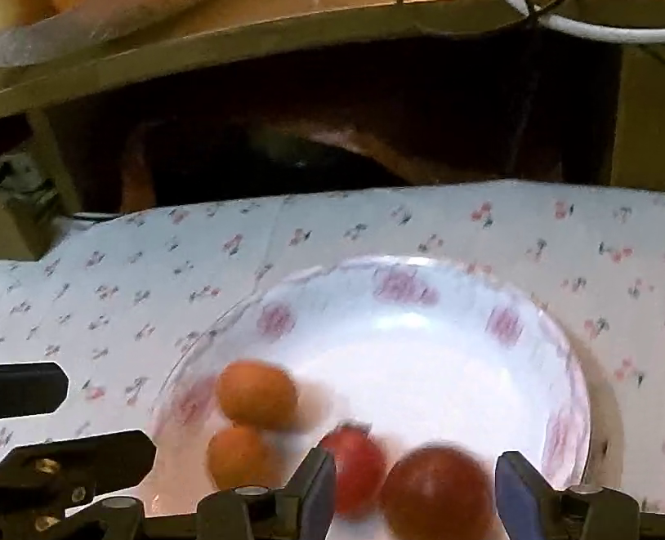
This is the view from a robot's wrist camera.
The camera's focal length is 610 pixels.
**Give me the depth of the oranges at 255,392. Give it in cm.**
approximately 24.1 cm

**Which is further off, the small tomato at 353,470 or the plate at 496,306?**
the plate

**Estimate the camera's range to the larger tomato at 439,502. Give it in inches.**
approximately 7.2 in

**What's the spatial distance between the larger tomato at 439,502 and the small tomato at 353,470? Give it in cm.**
approximately 4.2 cm

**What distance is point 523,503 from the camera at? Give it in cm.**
approximately 10.1 cm

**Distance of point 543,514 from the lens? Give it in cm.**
approximately 9.1 cm

